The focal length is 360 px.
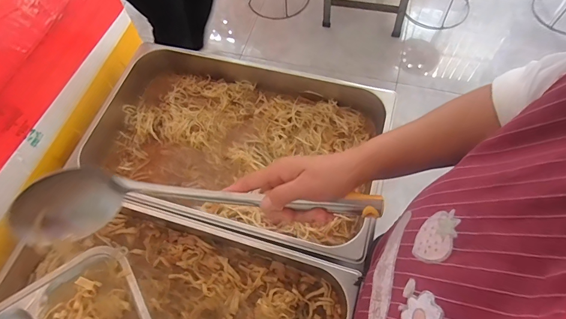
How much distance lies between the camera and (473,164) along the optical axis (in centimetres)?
27.9

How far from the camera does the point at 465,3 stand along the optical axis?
185.8 cm

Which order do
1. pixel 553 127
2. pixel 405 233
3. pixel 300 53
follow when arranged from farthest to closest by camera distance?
pixel 300 53 > pixel 405 233 > pixel 553 127

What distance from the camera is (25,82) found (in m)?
0.54

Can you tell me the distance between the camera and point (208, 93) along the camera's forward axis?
720mm

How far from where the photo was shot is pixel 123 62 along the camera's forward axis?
2.418 ft

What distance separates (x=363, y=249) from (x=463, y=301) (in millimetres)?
292

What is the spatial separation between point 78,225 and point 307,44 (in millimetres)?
1664

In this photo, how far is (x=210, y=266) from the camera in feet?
1.85

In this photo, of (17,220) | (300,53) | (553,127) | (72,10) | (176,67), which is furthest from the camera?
(300,53)

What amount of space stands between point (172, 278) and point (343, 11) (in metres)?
1.60

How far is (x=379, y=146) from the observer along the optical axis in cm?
37.6

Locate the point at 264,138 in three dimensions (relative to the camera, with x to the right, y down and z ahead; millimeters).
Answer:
(-37, -41, 688)

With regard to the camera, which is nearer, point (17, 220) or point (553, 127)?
point (553, 127)

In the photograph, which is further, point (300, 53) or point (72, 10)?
point (300, 53)

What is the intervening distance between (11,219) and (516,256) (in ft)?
1.41

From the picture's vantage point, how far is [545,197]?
211mm

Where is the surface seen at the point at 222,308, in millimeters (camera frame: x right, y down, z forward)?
(-91, 223, 533)

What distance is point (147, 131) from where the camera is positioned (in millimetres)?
709

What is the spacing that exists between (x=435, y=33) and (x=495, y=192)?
211.9 centimetres

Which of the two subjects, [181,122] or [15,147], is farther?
[181,122]

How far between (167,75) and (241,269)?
16.95 inches

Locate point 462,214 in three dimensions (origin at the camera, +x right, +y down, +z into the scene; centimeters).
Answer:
(13.0, 4.0, 25.7)
